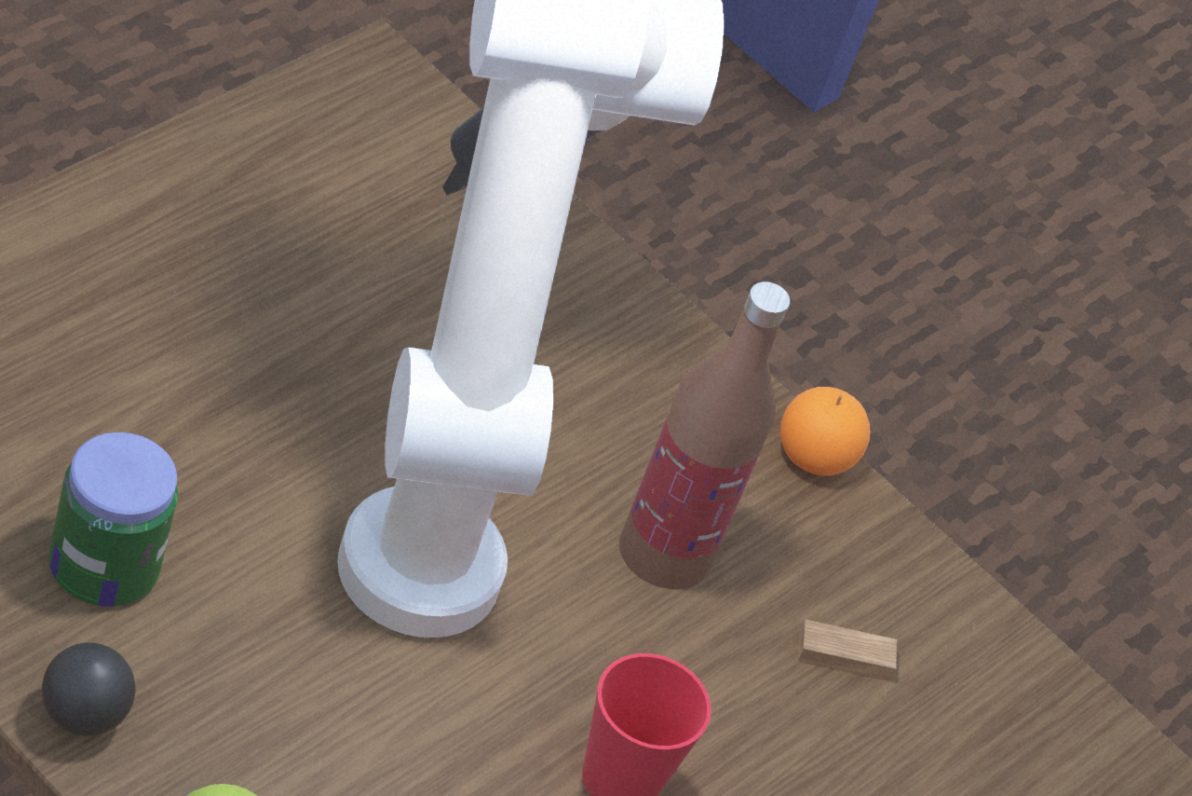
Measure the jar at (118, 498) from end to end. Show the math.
Actual span ≈ 13.1 cm
Edges: (97, 604), (131, 434)
Span in the image = √((131 - 97)² + (604 - 434)²) = 173 px
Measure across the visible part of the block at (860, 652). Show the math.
Actual span ≈ 7.8 cm
Edges: (799, 639), (896, 660)
Span in the image = √((896 - 799)² + (660 - 639)²) = 99 px
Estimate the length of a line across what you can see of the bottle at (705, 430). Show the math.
Actual span ≈ 7.4 cm
Edges: (667, 415), (759, 452)
Span in the image = √((759 - 667)² + (452 - 415)²) = 99 px
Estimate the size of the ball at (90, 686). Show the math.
Actual span ≈ 6.5 cm
Edges: (55, 722), (121, 656)
Span in the image = √((121 - 55)² + (722 - 656)²) = 93 px
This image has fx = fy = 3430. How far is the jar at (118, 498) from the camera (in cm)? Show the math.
Distance from the camera = focal length · actual span / span in the image = 3430 · 13.1 / 173 = 259.7 cm
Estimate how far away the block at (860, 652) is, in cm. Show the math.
Distance from the camera = focal length · actual span / span in the image = 3430 · 7.8 / 99 = 270.2 cm
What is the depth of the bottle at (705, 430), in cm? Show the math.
Distance from the camera = focal length · actual span / span in the image = 3430 · 7.4 / 99 = 256.4 cm
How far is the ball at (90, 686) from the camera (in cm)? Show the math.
Distance from the camera = focal length · actual span / span in the image = 3430 · 6.5 / 93 = 239.7 cm
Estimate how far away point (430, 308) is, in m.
2.83
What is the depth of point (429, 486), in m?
2.52
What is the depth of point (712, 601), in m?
2.70
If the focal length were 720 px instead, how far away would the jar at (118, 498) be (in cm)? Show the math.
Distance from the camera = focal length · actual span / span in the image = 720 · 13.1 / 173 = 54.5 cm
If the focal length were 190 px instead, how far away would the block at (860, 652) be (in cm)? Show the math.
Distance from the camera = focal length · actual span / span in the image = 190 · 7.8 / 99 = 15.0 cm
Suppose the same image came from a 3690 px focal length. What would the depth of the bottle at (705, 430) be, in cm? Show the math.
Distance from the camera = focal length · actual span / span in the image = 3690 · 7.4 / 99 = 275.8 cm
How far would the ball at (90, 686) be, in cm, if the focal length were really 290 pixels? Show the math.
Distance from the camera = focal length · actual span / span in the image = 290 · 6.5 / 93 = 20.3 cm
